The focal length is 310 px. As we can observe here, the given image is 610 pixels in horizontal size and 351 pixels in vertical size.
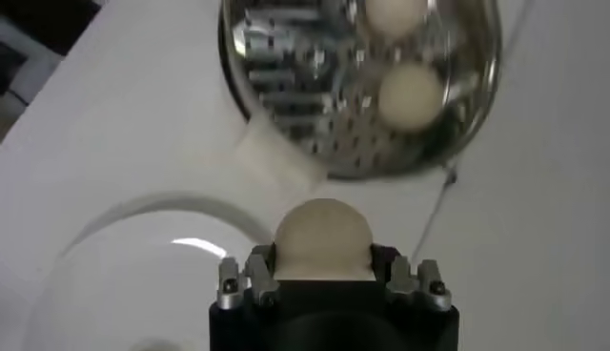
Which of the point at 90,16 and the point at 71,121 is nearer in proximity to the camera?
the point at 71,121

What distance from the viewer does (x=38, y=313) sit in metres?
0.383

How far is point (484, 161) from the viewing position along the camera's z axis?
0.551 meters

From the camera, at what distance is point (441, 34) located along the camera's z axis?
1.291 ft

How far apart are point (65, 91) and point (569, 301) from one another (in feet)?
2.506

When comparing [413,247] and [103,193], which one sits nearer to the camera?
[103,193]

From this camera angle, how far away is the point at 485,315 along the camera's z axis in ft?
1.481

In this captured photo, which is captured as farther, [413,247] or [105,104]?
[413,247]

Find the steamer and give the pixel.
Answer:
[276,85]

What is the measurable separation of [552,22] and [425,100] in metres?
0.503

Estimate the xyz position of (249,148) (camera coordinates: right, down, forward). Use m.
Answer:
(-0.089, -0.043, 0.469)

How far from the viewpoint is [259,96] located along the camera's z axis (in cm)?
33.0

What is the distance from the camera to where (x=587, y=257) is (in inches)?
18.24

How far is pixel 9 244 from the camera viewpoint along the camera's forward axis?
38.0cm

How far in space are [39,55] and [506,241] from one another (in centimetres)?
114.7

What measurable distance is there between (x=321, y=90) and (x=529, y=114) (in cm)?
40.7

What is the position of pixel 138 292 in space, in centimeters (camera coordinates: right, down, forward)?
(-22.9, 15.5, 41.7)

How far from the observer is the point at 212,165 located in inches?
17.83
